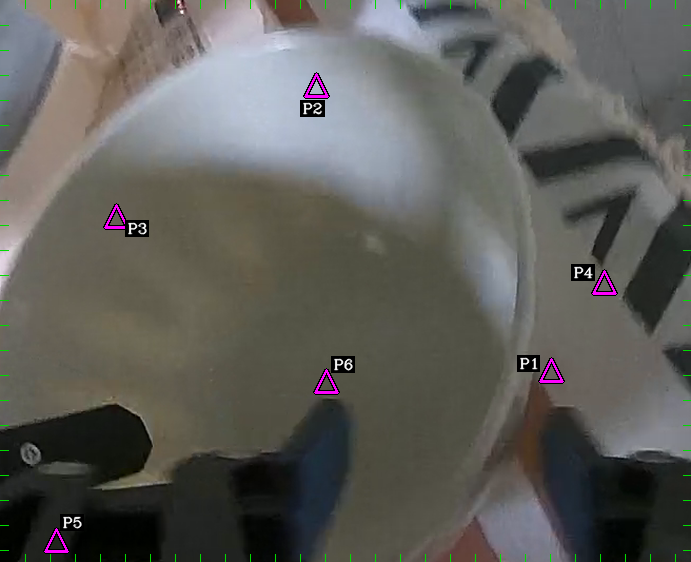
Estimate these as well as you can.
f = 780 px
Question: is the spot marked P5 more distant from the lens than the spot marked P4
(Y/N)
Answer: N.

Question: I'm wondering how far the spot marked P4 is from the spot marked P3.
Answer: 13.8 cm.

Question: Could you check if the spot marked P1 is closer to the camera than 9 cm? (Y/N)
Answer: N.

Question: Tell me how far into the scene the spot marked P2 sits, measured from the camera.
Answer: 20.0 cm.

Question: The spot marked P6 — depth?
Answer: 22.2 cm.

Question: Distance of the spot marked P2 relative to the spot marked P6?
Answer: 8.2 cm.

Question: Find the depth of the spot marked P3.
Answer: 22.1 cm.

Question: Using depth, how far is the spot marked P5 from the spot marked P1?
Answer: 15.1 cm.

